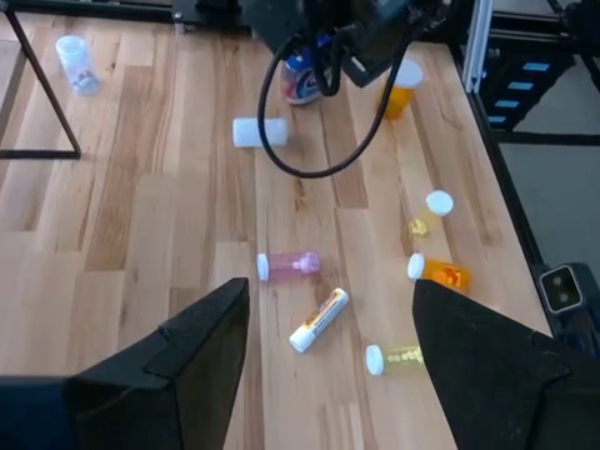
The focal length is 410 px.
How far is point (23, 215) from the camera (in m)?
0.410
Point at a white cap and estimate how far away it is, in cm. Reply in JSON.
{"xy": [373, 358], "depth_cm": 38.3}
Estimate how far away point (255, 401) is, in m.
0.363
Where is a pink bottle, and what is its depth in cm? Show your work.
Position in the image: (284, 266)
Endpoints: (256, 267), (319, 264)
Apparent size = √((319 − 256)² + (267 − 264)²) = 63 px
Real size ≈ 6.5 cm
Distance from the camera = focal length × real size / apparent size = 410 × 6.5 / 63 = 42.3 cm
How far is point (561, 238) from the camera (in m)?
1.522
